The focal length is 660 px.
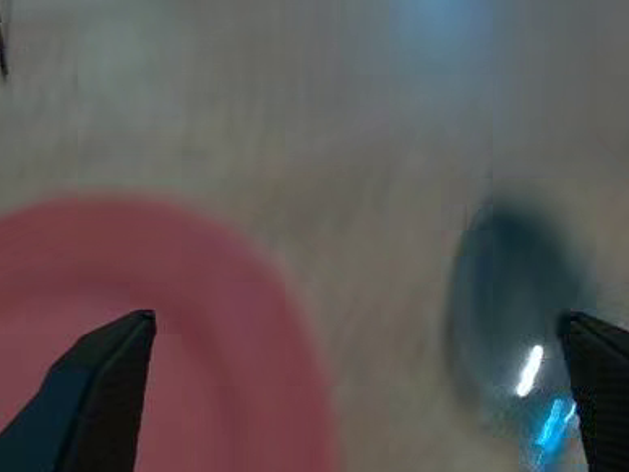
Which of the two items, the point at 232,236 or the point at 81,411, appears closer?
the point at 81,411

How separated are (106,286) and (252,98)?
103mm

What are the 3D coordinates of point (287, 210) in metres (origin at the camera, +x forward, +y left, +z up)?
(0.229, 0.009, 0.009)

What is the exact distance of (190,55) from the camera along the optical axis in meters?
0.303

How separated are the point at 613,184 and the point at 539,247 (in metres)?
0.036

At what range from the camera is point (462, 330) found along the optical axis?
0.179 meters

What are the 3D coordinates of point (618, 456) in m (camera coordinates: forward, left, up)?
(0.092, -0.042, -0.031)

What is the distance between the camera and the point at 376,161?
0.234 metres

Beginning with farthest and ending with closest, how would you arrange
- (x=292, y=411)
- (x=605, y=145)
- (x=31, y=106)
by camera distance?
(x=31, y=106), (x=605, y=145), (x=292, y=411)

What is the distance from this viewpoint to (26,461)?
0.069m

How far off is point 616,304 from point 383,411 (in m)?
0.069

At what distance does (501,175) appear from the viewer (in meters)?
0.213

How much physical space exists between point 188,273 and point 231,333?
1.13 inches

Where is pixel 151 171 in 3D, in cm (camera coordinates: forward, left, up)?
(26.0, 6.5, 2.6)

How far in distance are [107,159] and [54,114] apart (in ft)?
0.167

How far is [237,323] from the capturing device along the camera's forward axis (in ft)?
0.615

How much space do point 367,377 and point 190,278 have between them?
63 millimetres

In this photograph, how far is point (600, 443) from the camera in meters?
0.098

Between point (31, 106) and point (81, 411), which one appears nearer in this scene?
point (81, 411)

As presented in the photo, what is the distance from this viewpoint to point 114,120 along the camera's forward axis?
28.7cm

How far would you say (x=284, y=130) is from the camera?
256 mm

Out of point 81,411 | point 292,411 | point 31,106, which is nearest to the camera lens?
point 81,411
